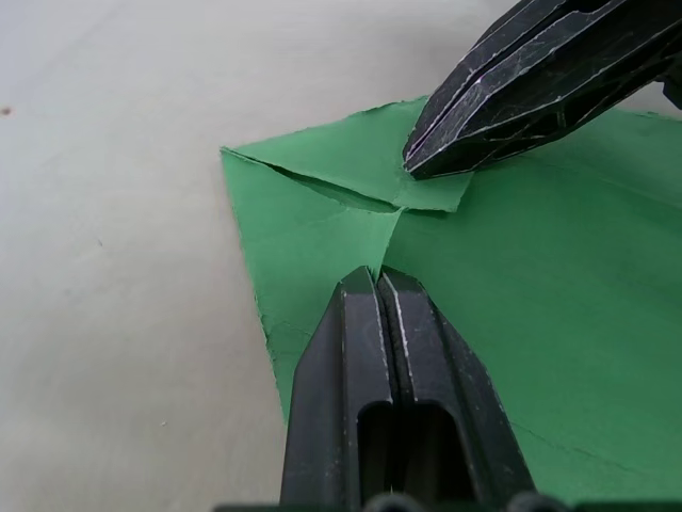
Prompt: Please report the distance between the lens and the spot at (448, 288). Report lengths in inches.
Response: 4.0 inches

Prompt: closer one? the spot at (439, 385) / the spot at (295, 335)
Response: the spot at (439, 385)

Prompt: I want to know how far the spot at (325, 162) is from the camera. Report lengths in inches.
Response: 4.9 inches

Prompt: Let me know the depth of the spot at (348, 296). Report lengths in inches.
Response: 2.9 inches

